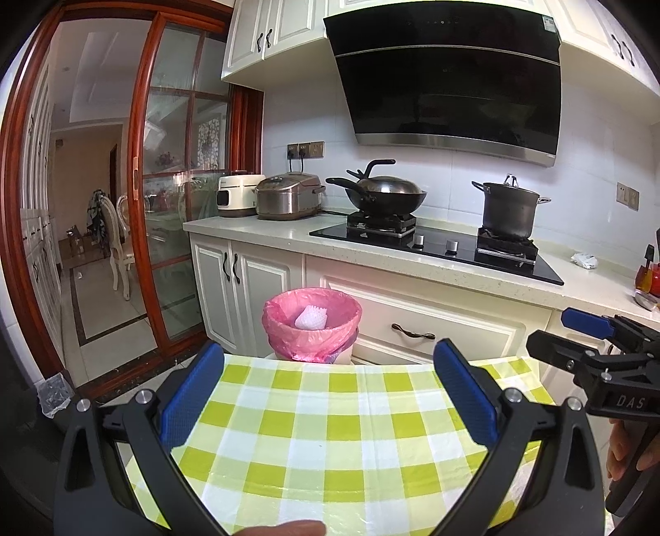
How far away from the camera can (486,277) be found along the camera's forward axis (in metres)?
0.51

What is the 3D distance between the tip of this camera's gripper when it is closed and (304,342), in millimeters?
429

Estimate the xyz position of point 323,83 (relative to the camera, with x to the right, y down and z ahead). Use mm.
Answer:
(-30, -1053, 1146)

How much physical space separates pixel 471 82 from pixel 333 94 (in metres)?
0.77

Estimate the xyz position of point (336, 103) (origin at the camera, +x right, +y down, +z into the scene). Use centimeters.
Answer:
(4.2, -90.2, 115.0)

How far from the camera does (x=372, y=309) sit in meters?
0.73

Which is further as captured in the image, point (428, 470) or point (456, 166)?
point (456, 166)

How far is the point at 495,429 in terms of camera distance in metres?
0.06

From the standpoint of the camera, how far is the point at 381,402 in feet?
1.40

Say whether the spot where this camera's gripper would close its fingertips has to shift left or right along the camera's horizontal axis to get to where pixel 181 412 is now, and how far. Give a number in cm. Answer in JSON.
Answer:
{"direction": "left", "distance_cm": 5.2}

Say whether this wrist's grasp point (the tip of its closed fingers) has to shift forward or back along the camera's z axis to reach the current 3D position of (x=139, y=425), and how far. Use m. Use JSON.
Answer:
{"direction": "back", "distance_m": 0.079}

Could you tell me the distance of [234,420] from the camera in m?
0.37

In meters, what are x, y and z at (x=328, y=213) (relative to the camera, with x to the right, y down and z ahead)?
(-0.002, -0.306, 1.325)

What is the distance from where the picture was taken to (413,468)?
285 millimetres

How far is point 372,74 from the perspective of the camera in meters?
0.79

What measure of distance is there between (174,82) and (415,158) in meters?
1.39

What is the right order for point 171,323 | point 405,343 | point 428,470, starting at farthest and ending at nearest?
1. point 171,323
2. point 405,343
3. point 428,470

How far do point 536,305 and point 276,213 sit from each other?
1.04m

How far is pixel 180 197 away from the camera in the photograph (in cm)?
124.5

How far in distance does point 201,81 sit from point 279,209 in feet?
3.38

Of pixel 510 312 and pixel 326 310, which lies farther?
pixel 326 310

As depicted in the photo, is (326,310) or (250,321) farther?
(250,321)

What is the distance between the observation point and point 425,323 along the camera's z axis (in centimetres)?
64.6

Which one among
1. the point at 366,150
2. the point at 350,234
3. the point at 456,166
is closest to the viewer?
the point at 350,234

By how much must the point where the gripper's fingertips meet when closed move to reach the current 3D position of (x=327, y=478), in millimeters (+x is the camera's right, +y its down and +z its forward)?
(-2, 263, 147)

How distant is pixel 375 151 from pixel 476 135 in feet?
1.67

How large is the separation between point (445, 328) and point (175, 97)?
1.67 meters
